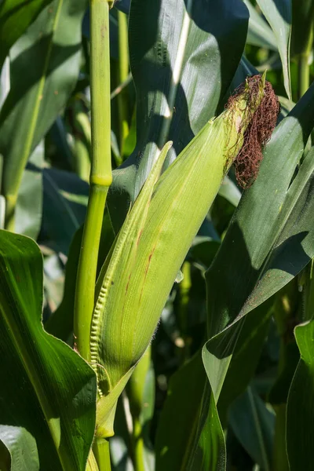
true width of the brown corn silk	33 millimetres
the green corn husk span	273 millimetres
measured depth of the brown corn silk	690 millimetres
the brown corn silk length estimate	85 millimetres
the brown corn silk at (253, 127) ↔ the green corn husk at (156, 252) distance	125 millimetres
